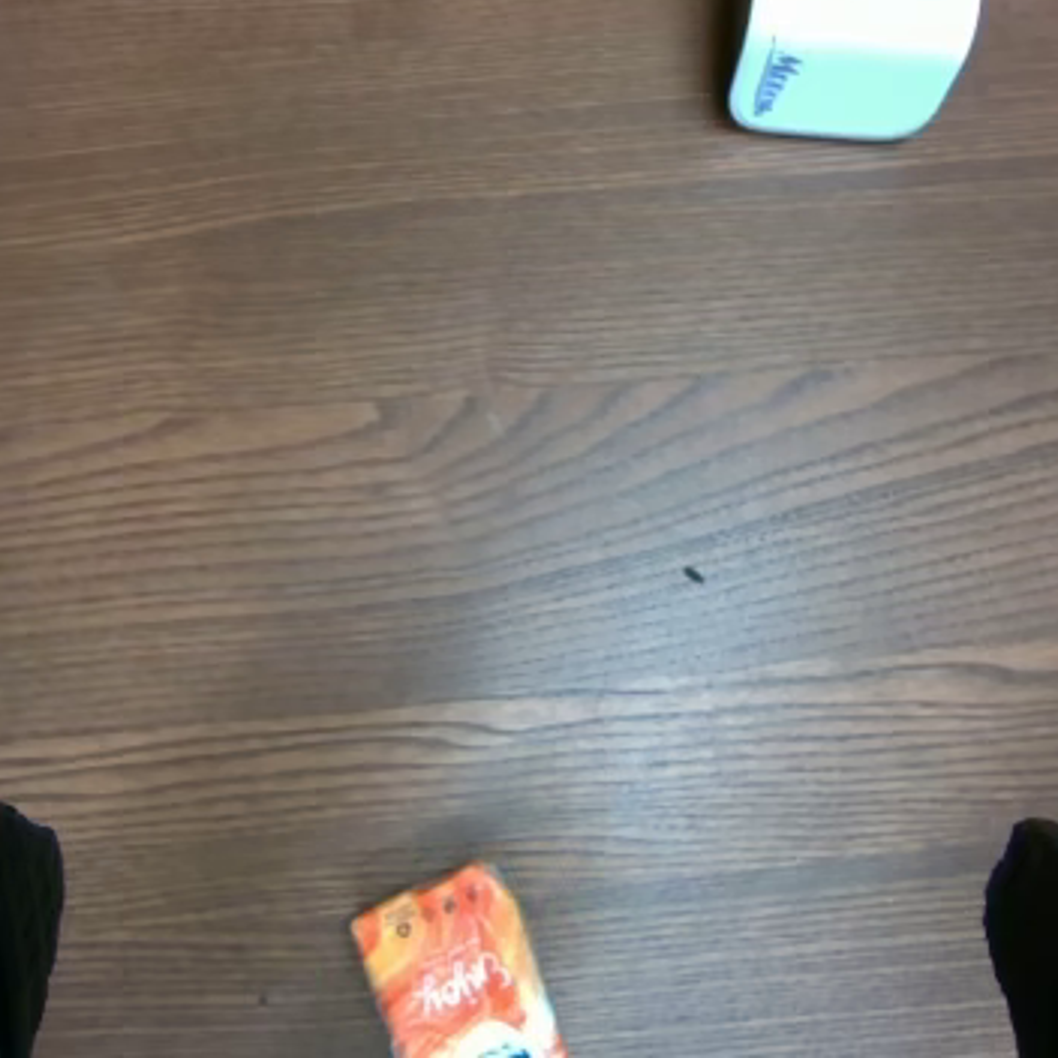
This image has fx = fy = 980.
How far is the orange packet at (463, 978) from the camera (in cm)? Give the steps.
Real span ≈ 5.3 cm
Edge pixels: (378, 1007), (532, 956)
Span in the image = √((532 - 378)² + (1007 - 956)²) = 162 px
Depth = focal length · real span / span in the image = 980 · 5.3 / 162 = 32.1 cm
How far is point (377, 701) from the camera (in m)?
0.368
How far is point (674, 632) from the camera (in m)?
0.377
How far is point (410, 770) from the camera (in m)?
0.362
